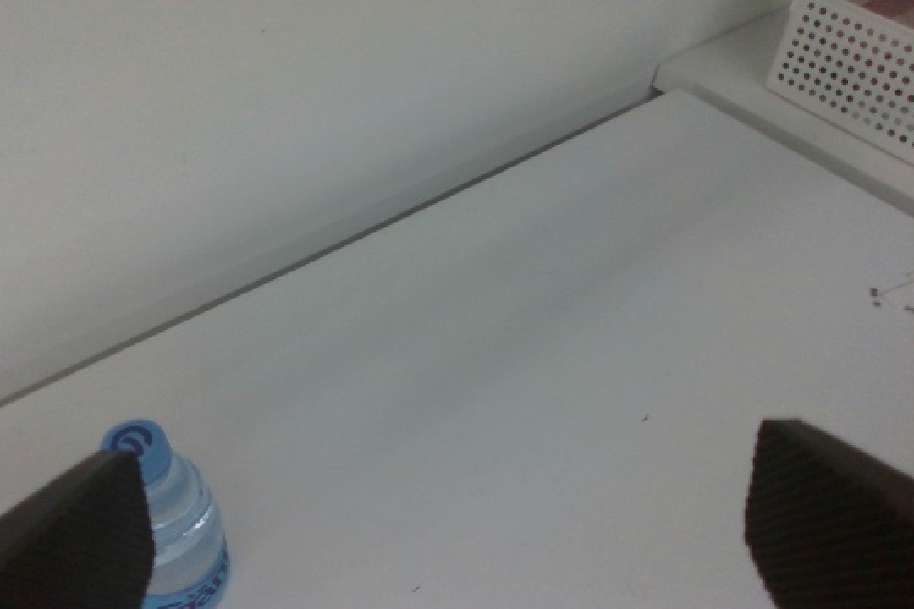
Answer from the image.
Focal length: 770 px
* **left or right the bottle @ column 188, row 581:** left
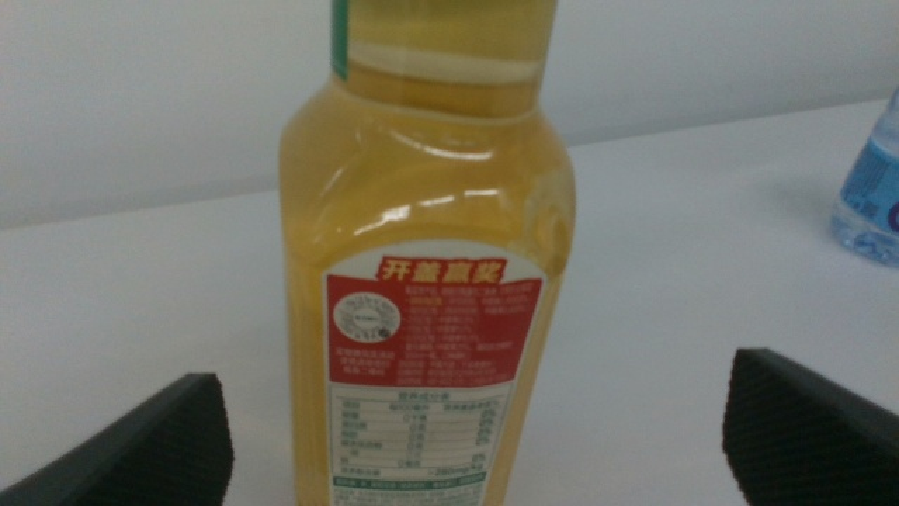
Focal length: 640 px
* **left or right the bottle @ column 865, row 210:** right
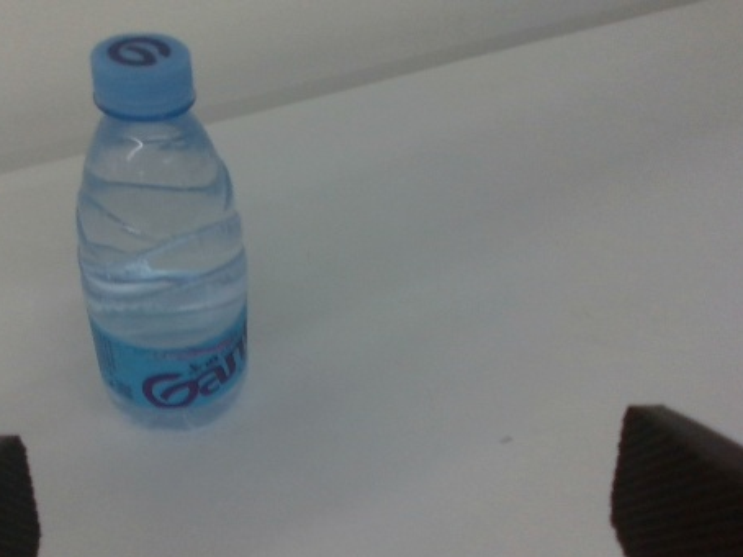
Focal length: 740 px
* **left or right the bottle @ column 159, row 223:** left
